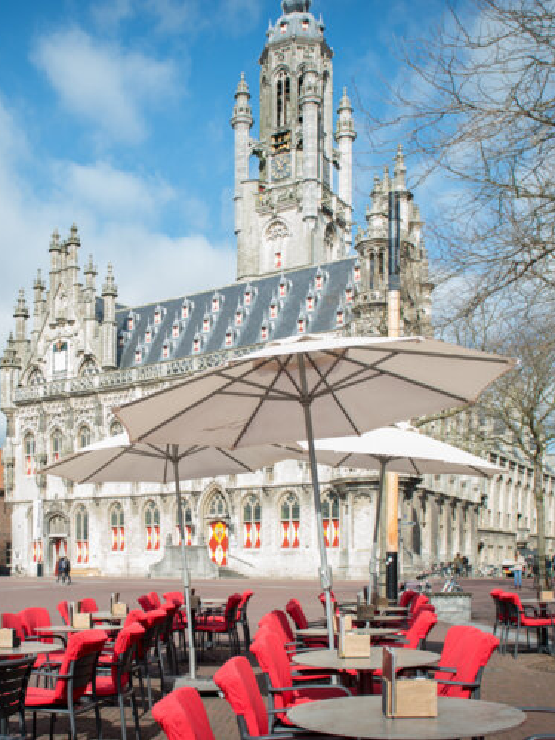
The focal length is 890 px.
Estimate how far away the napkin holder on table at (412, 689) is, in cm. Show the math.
Edges: (390, 647), (390, 718)
Physical size ≈ 32.3 cm
Size in the image = 718 - 647 = 71 px
Depth = focal length × physical size / size in the image = 890 × 32.3 / 71 = 404.9 cm
